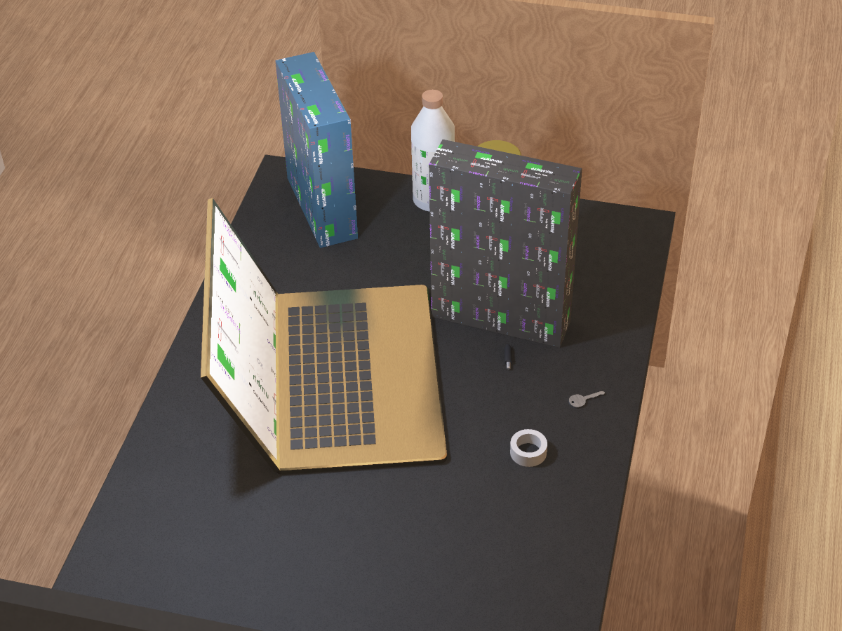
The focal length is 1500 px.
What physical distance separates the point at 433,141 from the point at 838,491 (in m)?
0.987

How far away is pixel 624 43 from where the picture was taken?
2511 mm

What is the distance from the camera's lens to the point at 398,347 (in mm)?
2073

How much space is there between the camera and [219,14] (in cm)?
395.3

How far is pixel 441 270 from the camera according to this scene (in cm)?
205.9

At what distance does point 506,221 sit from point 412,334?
236 millimetres

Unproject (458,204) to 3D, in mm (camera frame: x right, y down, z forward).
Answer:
(49, -146, 1963)

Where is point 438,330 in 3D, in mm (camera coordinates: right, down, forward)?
(25, 21, 2112)

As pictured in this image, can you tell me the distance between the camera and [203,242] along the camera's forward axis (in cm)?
331.9

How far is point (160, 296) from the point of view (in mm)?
3201

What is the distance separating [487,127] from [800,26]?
1503 millimetres

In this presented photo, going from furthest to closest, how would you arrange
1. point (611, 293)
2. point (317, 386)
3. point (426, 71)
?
point (426, 71), point (611, 293), point (317, 386)

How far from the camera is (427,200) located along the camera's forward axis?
2.278m

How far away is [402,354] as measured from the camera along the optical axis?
2.064m

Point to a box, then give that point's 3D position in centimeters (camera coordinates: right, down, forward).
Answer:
(318, 148), at (-14.5, -23.4, 210.7)

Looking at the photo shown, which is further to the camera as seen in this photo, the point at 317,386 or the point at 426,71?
the point at 426,71

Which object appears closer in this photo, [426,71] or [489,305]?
[489,305]

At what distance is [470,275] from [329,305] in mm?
220
